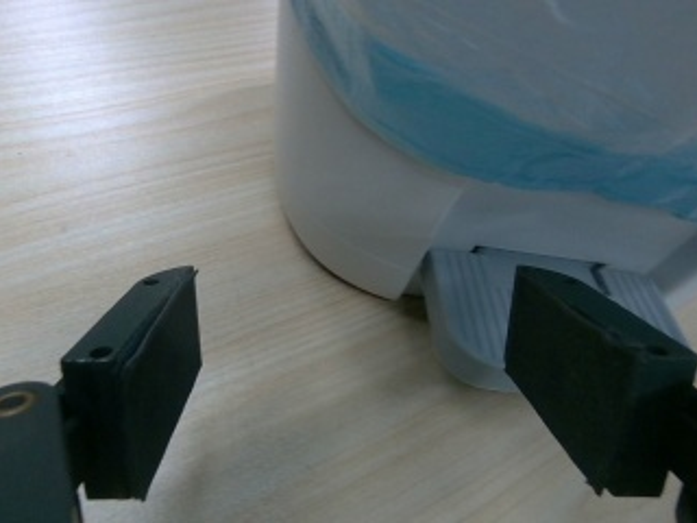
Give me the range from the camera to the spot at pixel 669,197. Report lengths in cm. About 9.6 cm
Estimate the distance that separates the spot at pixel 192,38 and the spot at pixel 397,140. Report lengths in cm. About 17.5 cm
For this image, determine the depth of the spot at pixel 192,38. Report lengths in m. About 0.226 m
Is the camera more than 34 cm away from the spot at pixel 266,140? No
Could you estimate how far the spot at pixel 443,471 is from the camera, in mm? About 129 mm
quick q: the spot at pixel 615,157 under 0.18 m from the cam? Yes
